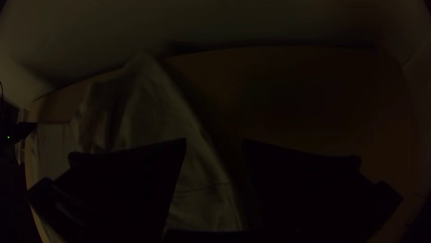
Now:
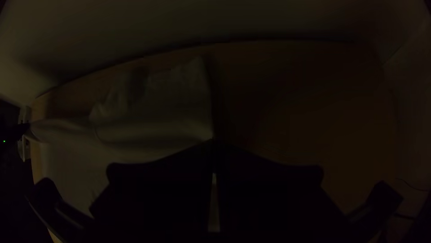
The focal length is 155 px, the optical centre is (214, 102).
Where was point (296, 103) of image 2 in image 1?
[338, 122]
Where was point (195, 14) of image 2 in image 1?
[213, 7]
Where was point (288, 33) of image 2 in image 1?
[317, 39]
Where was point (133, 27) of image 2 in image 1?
[133, 22]
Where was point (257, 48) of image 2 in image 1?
[290, 54]
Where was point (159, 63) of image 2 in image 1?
[163, 68]
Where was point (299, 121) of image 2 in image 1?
[342, 145]
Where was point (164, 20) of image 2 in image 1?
[173, 14]
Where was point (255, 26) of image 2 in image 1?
[283, 28]
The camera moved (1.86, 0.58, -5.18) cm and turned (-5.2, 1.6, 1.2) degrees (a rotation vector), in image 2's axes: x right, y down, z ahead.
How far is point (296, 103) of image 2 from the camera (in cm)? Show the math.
Same point in image 1: (338, 122)
Lens distortion: too large to triangulate
Estimated depth ≈ 16.9 cm
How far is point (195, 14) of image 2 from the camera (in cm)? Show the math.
Same point in image 1: (213, 7)
Lens distortion: too large to triangulate
Estimated depth ≈ 18.6 cm
